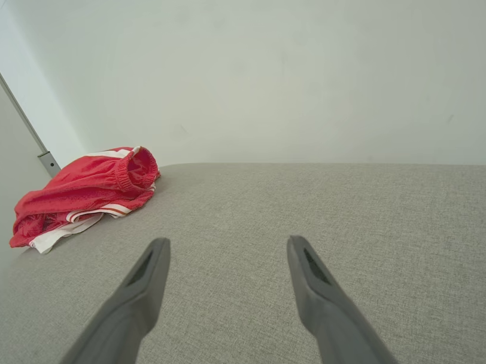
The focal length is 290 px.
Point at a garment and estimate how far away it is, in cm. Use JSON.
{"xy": [103, 184], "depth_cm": 40.3}
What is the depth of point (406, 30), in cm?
42.1
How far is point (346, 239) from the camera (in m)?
0.26
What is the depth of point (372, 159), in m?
0.55
